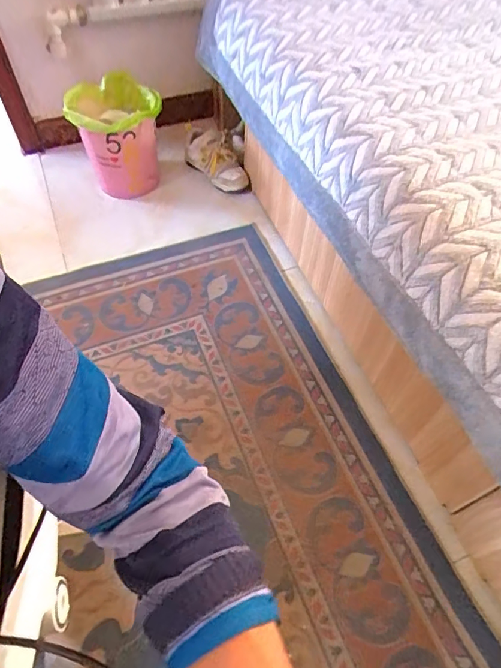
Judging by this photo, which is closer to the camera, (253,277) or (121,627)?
(121,627)

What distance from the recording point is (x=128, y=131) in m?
1.286

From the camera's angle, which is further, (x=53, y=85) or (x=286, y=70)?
(x=53, y=85)

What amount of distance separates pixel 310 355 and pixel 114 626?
698mm

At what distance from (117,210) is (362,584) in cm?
132.3

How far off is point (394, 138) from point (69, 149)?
116.3 cm

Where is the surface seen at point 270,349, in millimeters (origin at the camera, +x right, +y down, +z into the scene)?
(52, 39, 1169)

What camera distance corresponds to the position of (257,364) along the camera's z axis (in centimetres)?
114.8

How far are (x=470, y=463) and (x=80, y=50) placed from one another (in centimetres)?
155.3

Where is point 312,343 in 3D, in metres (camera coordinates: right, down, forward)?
(0.160, 0.026, 1.174)

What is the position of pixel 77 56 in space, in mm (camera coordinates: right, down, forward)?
(-534, -859, 1406)

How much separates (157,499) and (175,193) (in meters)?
1.435

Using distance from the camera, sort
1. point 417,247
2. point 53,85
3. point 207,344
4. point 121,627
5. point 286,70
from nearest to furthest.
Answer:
point 417,247, point 121,627, point 286,70, point 207,344, point 53,85

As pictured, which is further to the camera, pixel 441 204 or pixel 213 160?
pixel 213 160

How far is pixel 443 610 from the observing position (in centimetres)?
82.8

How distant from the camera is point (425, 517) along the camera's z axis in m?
0.927

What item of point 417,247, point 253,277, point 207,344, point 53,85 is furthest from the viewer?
point 53,85

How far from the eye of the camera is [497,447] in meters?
0.624

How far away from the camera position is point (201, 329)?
1.180 meters

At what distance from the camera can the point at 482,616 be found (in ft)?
2.731

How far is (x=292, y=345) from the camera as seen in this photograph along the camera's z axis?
117.0cm

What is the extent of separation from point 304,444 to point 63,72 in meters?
1.348

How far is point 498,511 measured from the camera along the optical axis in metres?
0.775
